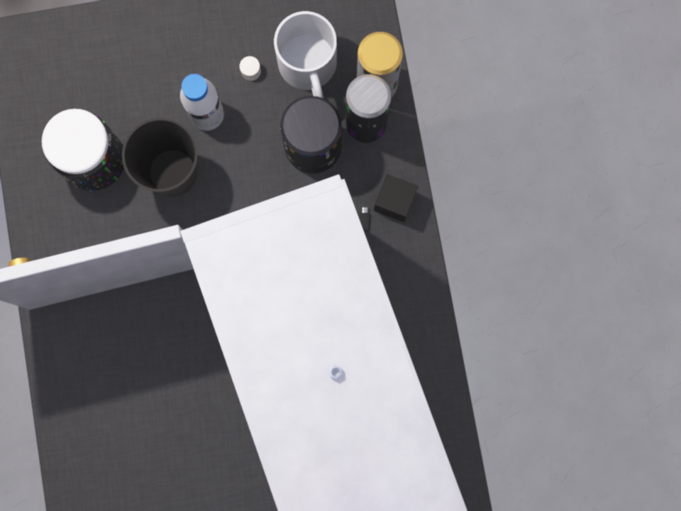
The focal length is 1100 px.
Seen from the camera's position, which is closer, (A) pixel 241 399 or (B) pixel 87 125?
(A) pixel 241 399

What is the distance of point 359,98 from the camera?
129.9 centimetres

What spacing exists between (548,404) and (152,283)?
44.75 inches

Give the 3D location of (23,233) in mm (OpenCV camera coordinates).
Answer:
(-406, -29, 1414)

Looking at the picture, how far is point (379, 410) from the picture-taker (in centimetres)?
114.6

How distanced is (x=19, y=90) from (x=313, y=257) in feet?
1.72

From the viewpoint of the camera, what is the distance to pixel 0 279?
1165 millimetres

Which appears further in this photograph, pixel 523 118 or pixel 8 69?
pixel 523 118

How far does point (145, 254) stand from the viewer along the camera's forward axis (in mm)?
1218

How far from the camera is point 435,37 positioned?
2.39 meters

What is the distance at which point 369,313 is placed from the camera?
1.16m

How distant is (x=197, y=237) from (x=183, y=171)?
10.63 inches

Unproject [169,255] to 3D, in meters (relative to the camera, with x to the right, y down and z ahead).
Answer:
(-0.195, 0.000, 1.261)

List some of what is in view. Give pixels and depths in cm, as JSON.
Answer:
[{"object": "bottle", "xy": [201, 102], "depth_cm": 132.9}, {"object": "plug", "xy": [364, 218], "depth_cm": 141.0}]

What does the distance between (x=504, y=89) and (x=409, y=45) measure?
8.84 inches

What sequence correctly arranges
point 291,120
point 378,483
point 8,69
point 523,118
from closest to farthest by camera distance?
point 378,483, point 291,120, point 8,69, point 523,118

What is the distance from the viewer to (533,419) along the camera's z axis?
2.28m

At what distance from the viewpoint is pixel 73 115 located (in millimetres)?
1323
